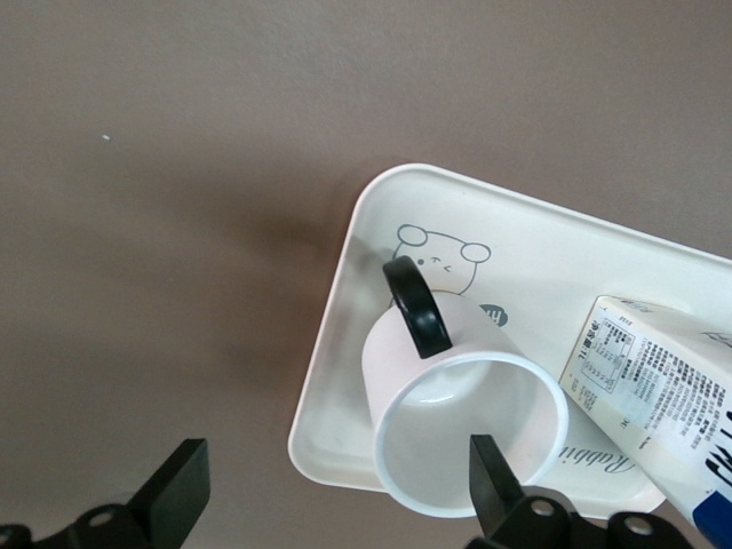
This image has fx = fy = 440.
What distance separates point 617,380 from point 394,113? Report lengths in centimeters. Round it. I'd say 20 cm.
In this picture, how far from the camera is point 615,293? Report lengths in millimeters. Somewhere near 292 mm.
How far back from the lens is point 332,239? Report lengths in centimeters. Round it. Around 25 cm.
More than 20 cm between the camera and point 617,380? yes
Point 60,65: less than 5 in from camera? no
